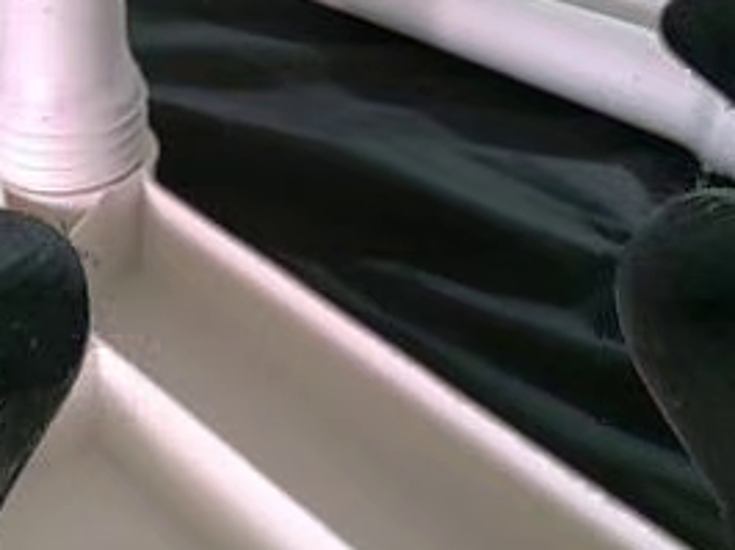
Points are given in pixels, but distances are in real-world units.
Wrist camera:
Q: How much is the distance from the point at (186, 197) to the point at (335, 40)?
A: about 119 millimeters
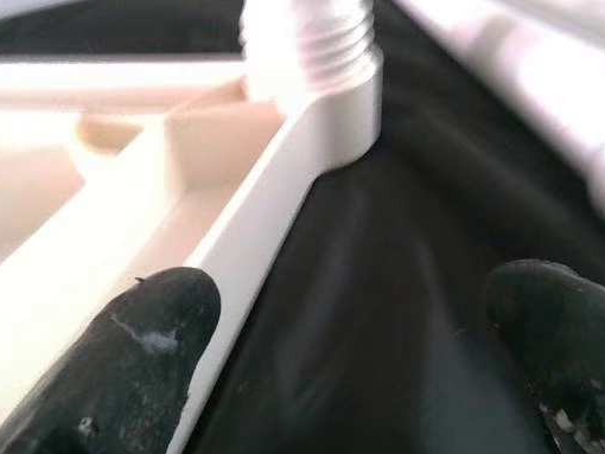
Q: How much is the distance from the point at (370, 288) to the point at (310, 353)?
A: about 31 millimeters
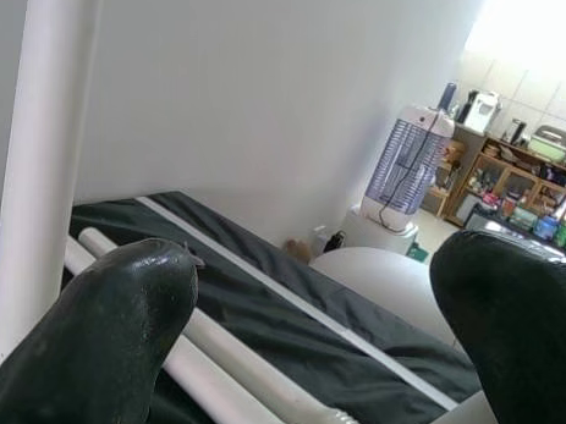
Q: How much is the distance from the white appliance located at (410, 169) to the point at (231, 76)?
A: about 780 millimeters
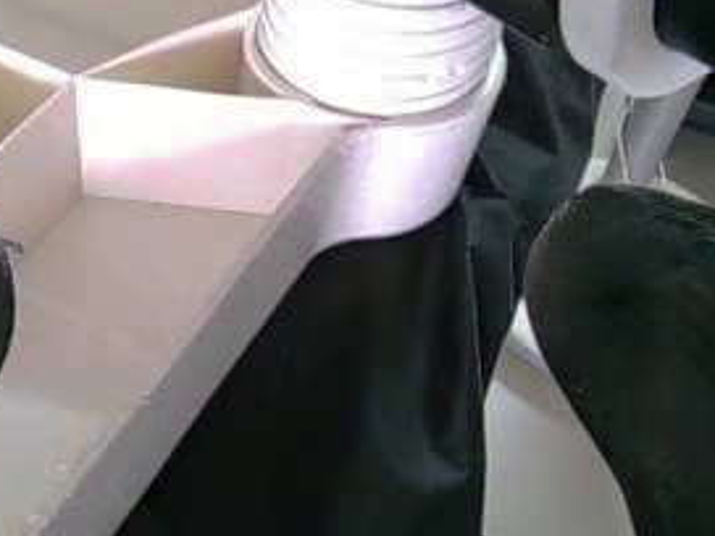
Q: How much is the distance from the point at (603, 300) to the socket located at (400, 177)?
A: about 142 millimeters
